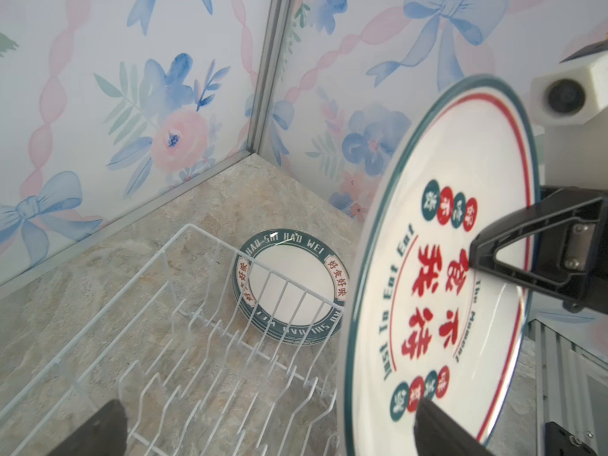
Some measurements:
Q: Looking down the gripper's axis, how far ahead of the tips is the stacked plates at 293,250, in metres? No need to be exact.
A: 0.41 m
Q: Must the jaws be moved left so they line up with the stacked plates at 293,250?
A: no
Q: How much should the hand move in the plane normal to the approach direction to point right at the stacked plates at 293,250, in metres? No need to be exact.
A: right by 0.05 m and down by 0.16 m
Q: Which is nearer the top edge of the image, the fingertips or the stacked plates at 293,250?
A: the stacked plates at 293,250
